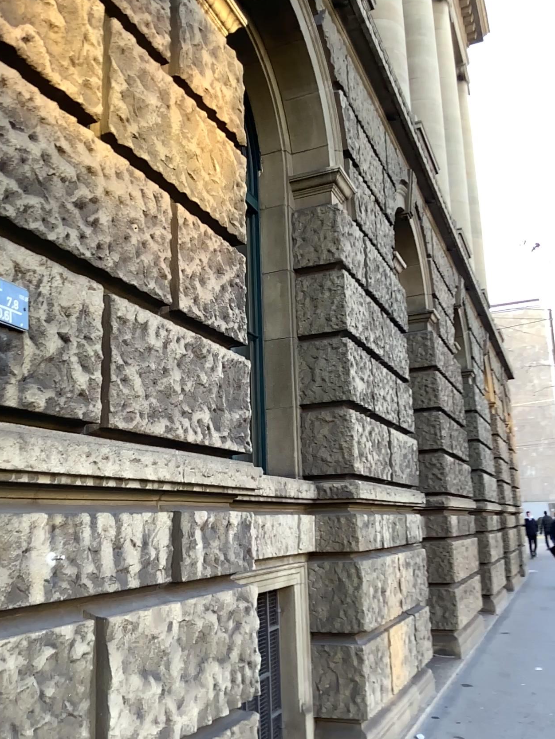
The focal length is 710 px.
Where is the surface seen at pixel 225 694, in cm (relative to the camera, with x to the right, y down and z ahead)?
(-20, 125, 271)

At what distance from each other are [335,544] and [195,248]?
261 centimetres

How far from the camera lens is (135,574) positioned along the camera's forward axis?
88.5 inches

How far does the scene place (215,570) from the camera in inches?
109

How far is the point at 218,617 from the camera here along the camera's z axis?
107 inches

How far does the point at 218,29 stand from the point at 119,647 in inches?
109

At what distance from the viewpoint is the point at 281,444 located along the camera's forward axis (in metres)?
4.91

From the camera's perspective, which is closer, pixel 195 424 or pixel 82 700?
pixel 82 700

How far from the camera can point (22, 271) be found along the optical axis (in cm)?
191

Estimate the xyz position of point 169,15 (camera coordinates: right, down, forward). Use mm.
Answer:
(-445, -1452, 2908)

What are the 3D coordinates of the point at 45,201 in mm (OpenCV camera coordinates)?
(-673, -488, 2053)

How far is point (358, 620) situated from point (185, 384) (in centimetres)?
293

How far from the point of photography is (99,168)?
2338mm

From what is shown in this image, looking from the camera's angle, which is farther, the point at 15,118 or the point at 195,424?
the point at 195,424

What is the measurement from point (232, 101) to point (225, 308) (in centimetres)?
108

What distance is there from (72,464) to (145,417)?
0.47 meters

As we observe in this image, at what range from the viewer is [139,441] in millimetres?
2349

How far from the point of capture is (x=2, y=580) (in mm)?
1722

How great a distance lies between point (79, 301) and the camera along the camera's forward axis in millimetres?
2137

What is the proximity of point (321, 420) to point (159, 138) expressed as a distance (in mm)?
2588
